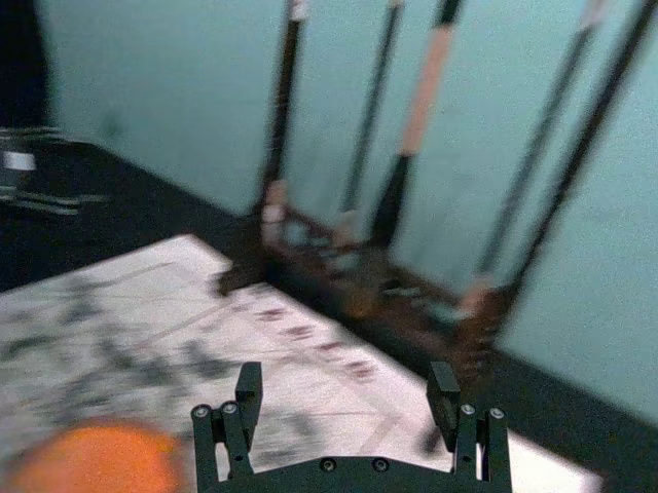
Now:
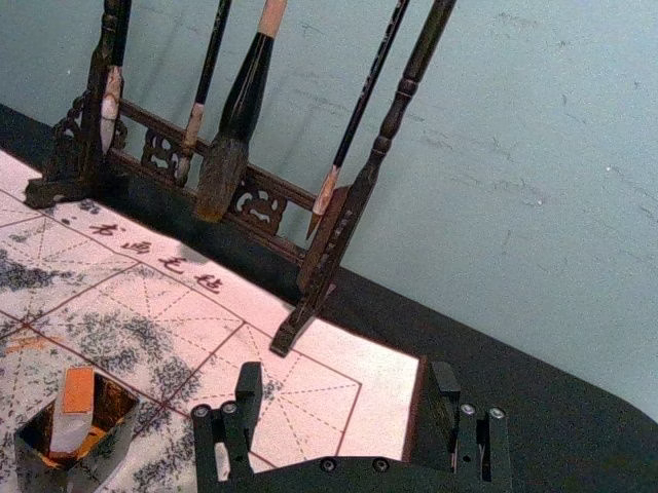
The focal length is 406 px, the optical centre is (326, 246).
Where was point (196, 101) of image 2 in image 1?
[342, 211]
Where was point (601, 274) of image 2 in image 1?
out of view
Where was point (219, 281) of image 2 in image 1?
[370, 369]
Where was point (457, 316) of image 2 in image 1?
[647, 415]
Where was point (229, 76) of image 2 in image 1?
[374, 161]
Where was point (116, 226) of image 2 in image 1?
[280, 310]
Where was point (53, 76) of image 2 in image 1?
[233, 172]
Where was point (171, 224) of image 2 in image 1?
[328, 308]
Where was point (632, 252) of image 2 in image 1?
out of view
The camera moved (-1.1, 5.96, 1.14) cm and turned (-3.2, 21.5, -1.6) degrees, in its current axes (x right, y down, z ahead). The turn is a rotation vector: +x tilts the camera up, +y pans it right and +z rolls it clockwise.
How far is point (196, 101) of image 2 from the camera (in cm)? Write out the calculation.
In image 1: (342, 211)
Lens distortion: small
Without the rotation = (342, 211) rotated by (3.2, -21.5, 1.6) degrees = (185, 183)
Disparity in y = 183 - 101 = 82 px
Pixels from centre = 183 - 246 = -63 px
Depth = (focal length * move down - pixels from centre * move ahead) / disparity = (406 * 5.96 - (-63) * 1.14) / 82 = (2419.76 - (-71.82)) / 82 = 2491.58 / 82 = 30.4 cm
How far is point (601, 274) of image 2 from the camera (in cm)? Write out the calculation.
In image 1: out of view, so can't triangulate
Depth ≈ 39.5 cm
